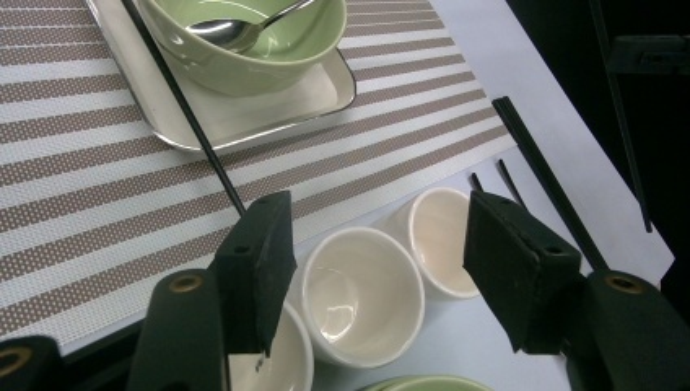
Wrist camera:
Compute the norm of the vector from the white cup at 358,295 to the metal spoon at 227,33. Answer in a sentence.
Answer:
Measured point to point, the white cup at 358,295 and the metal spoon at 227,33 are 18.6 centimetres apart.
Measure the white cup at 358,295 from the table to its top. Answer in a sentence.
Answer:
In this pose, the height of the white cup at 358,295 is 6.7 centimetres.
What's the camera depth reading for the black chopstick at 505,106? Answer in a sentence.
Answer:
From the viewpoint of this photo, the black chopstick at 505,106 is 37.8 centimetres away.
